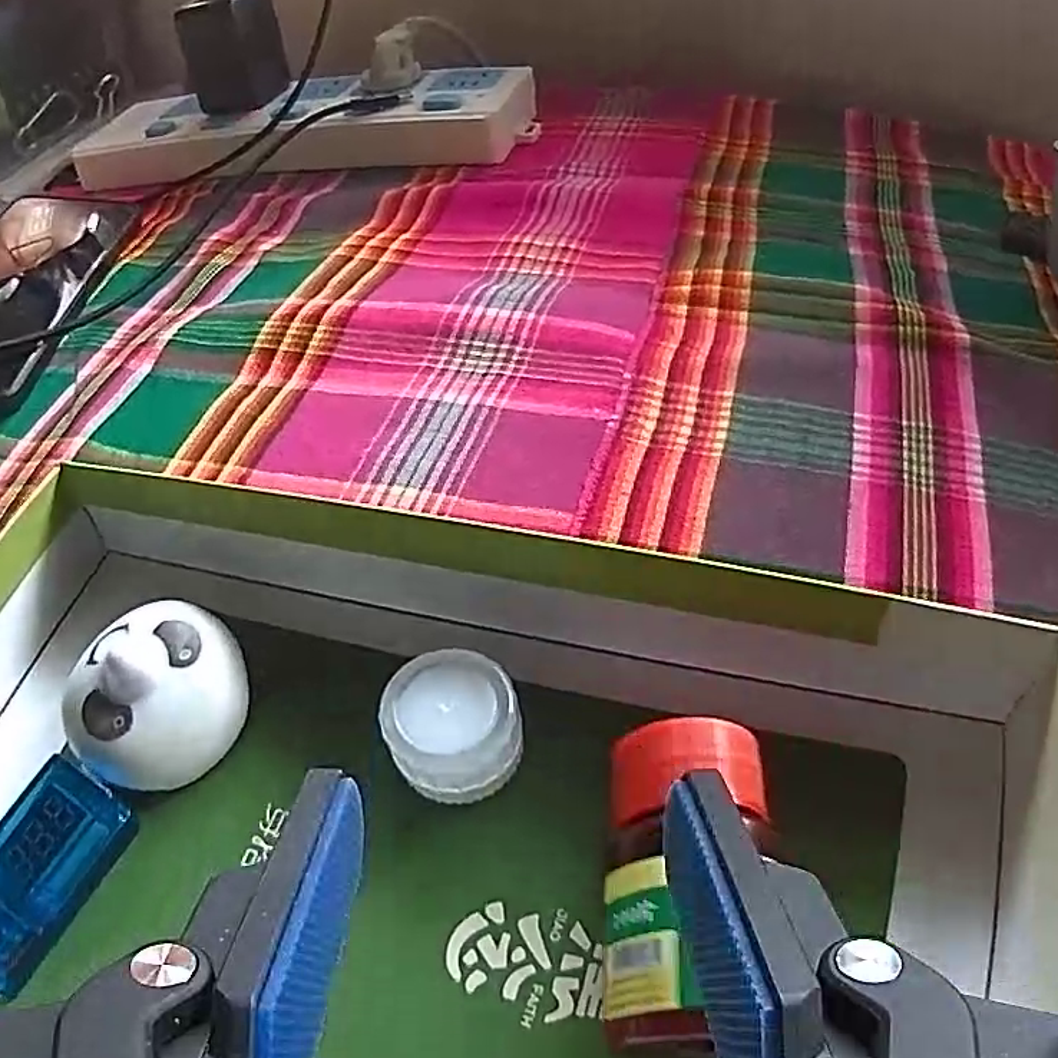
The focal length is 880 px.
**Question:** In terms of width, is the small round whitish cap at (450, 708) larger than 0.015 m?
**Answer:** yep

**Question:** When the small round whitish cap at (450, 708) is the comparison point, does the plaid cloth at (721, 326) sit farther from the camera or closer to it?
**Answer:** farther

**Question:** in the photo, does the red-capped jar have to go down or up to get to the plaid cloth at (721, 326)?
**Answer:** up

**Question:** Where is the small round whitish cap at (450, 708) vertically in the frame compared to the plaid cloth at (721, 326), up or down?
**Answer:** down

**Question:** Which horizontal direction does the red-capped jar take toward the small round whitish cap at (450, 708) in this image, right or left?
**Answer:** left

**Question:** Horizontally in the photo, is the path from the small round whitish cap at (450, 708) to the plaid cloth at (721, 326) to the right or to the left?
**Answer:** right

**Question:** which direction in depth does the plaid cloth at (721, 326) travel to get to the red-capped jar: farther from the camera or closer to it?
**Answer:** closer

